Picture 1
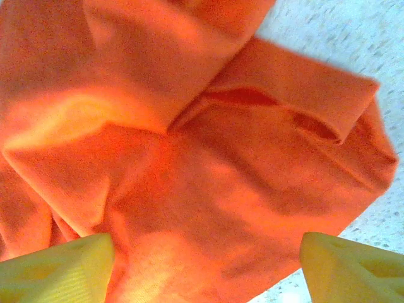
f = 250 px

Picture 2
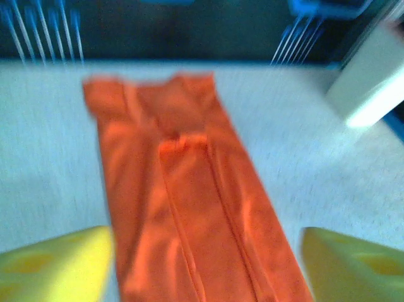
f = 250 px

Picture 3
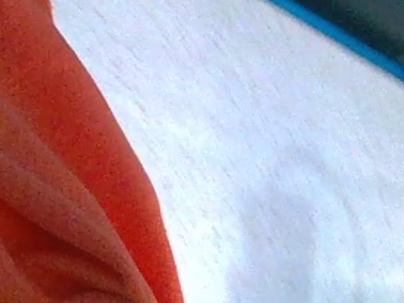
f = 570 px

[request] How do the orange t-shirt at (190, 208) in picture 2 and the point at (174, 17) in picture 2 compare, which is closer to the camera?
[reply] the orange t-shirt at (190, 208) in picture 2
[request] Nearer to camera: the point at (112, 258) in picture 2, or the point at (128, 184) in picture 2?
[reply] the point at (112, 258) in picture 2
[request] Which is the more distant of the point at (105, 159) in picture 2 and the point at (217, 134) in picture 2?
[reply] the point at (217, 134) in picture 2
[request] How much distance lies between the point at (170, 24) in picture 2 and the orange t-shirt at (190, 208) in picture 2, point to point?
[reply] 400 millimeters
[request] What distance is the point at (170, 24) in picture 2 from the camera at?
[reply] 533 millimeters
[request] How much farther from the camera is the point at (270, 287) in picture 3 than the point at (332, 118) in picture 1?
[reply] 392 millimeters
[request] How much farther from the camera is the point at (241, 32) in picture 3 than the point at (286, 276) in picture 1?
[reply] 408 millimeters
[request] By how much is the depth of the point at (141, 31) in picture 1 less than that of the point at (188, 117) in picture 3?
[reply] 371 millimeters
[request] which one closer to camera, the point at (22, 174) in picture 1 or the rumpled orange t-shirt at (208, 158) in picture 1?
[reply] the point at (22, 174) in picture 1
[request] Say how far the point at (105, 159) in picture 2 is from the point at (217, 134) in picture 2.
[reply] 210 millimeters
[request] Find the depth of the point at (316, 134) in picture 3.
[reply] 632 millimeters
